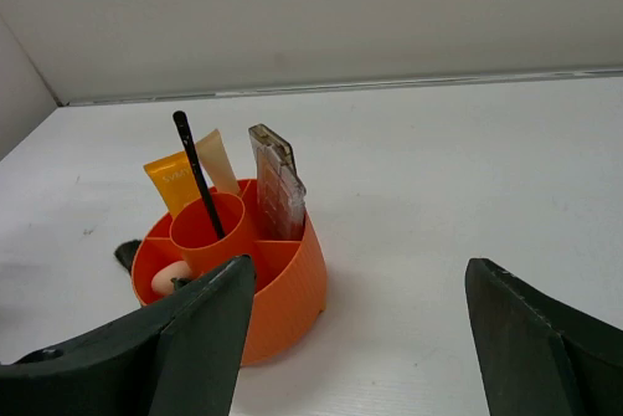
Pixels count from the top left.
Taken left-right from the claw, the orange holder at x=291, y=266 is located 2 in left.
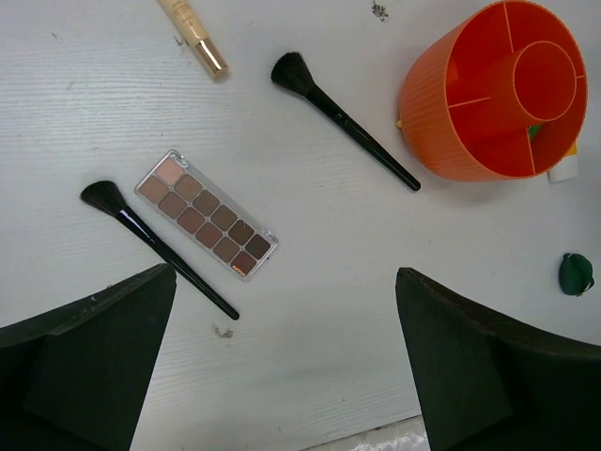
Taken left-right from the claw, the eyeshadow palette at x=176, y=188 is located 4 in left.
